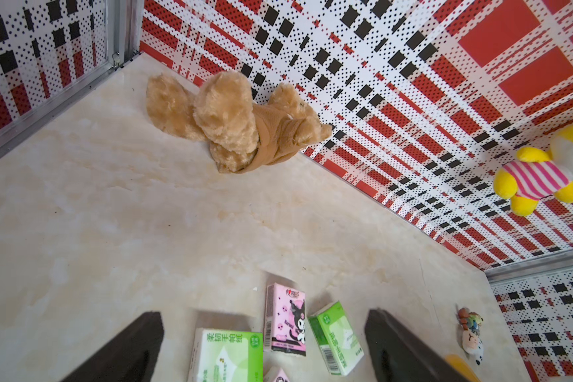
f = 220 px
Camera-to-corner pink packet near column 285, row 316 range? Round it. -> Roughly 28 centimeters from the viewpoint.
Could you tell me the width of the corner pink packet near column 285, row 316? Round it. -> Probably around 5 centimeters.
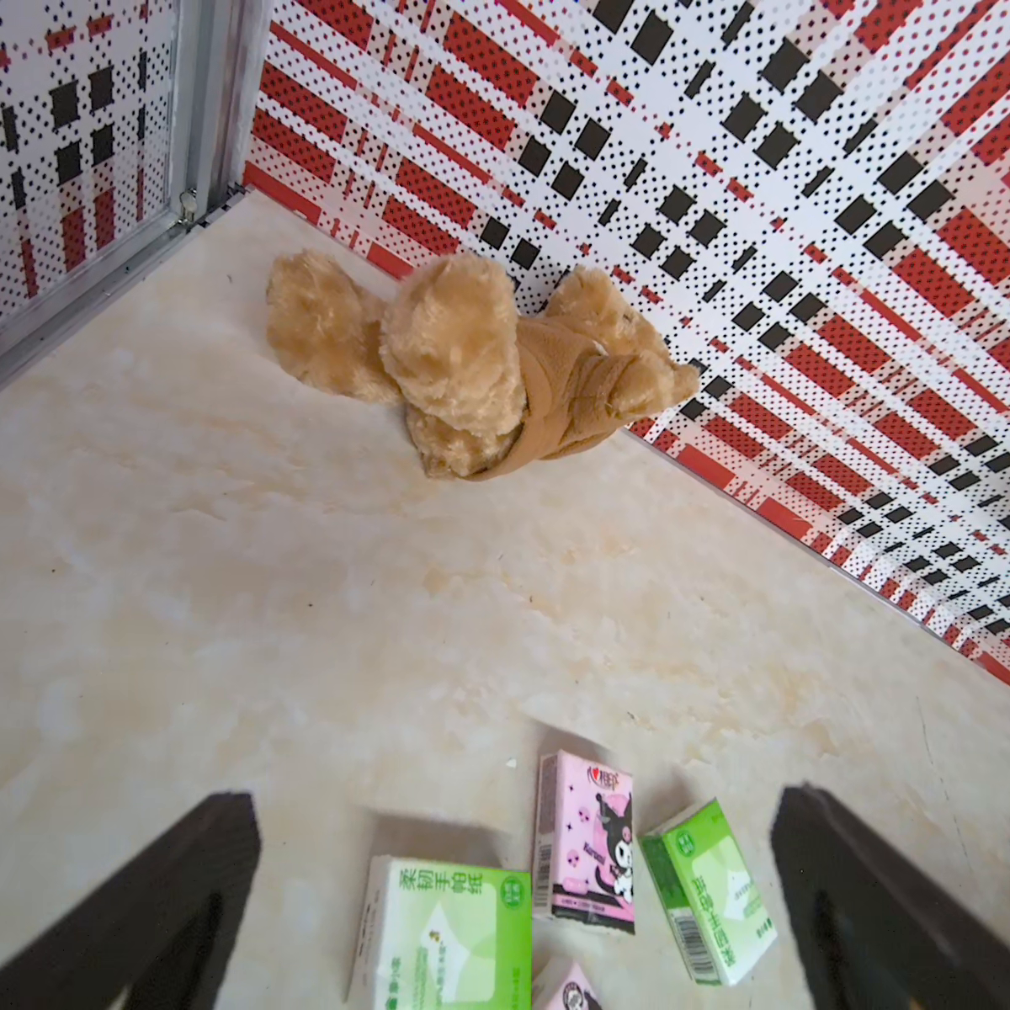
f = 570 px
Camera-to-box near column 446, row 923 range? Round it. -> Roughly 25 centimeters from the viewpoint.
